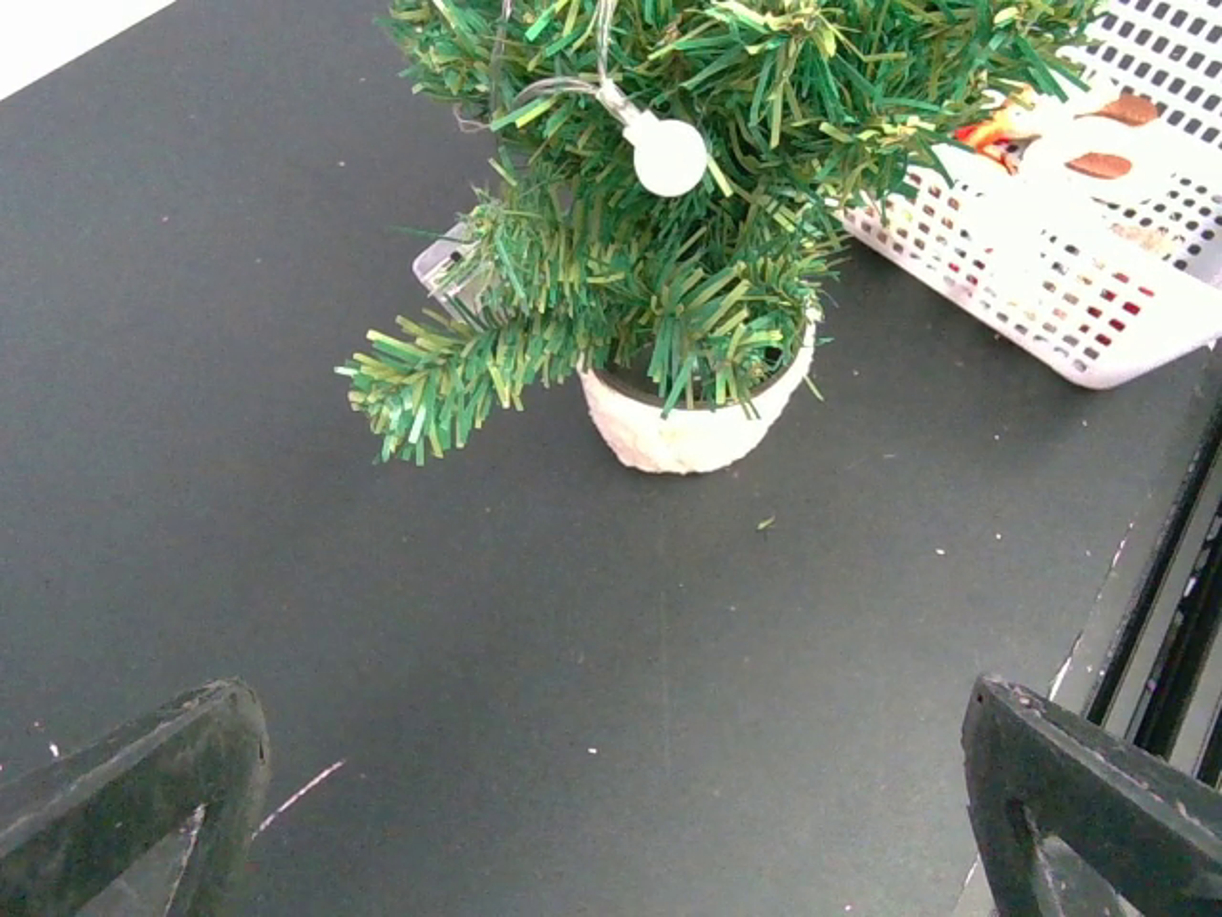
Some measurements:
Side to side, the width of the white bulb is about fifteen millimetres.
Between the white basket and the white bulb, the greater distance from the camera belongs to the white basket.
